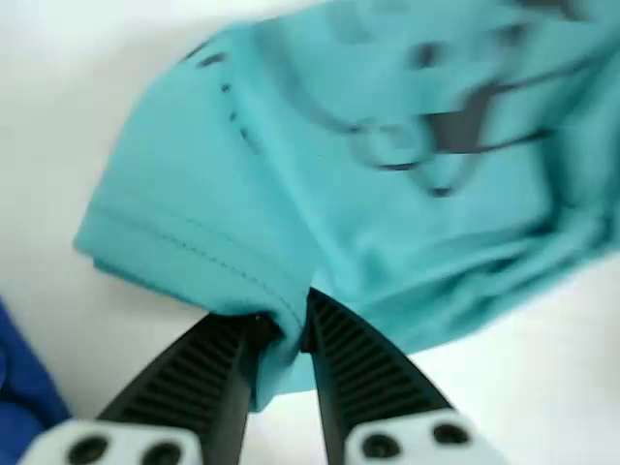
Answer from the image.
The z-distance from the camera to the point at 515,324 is 20.9 centimeters.
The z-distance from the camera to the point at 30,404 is 21.4 centimeters.
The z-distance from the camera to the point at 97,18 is 14.6 centimeters.
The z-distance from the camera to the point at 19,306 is 19.7 centimeters.
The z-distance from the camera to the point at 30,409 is 21.4 centimeters.
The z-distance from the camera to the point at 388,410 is 8.5 centimeters.
